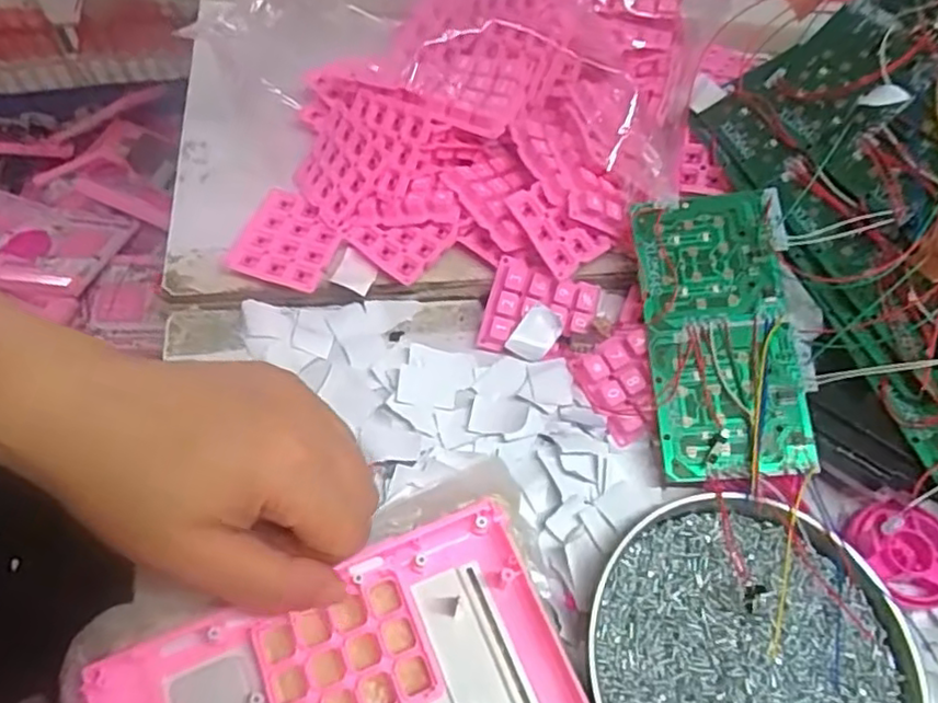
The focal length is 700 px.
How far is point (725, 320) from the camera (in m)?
0.34
